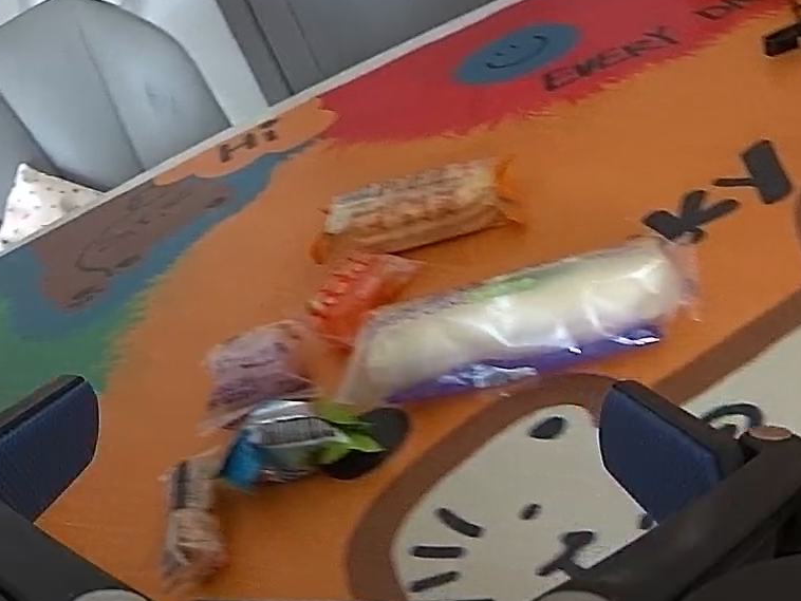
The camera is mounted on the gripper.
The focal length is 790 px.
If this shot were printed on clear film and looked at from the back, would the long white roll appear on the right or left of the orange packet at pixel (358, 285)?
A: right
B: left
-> B
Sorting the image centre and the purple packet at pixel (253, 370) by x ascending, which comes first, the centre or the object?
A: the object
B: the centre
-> A
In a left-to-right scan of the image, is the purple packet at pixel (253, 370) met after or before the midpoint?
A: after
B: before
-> B
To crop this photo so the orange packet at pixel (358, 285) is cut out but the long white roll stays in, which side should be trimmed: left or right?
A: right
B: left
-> B
